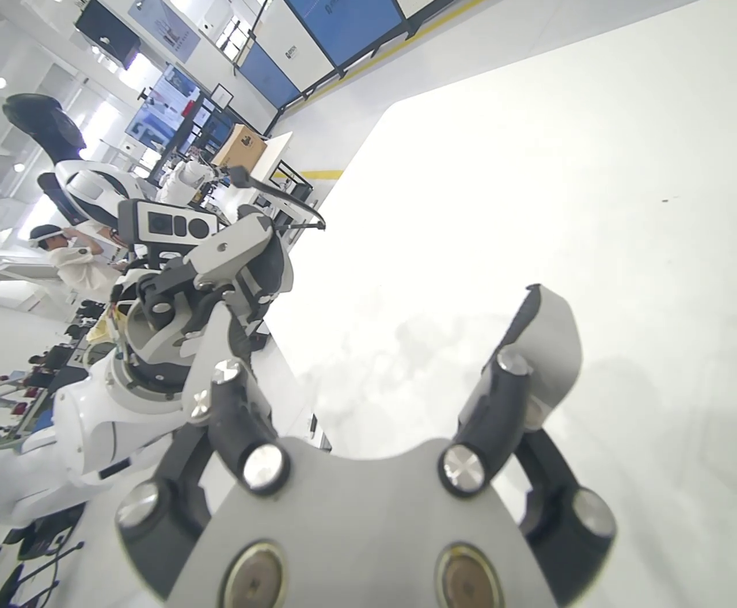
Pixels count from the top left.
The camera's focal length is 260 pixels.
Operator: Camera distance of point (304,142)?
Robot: The distance between the camera and point (304,142) comes out to 10.9 ft.
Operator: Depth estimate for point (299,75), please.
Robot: Point (299,75) appears at a camera distance of 12.2 ft.
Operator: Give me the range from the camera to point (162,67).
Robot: The depth at point (162,67) is 11.9 ft.
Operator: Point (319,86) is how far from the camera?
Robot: In this image, the depth of point (319,86) is roughly 12.6 ft.
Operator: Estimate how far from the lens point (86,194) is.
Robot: In this image, the depth of point (86,194) is roughly 3.2 ft.
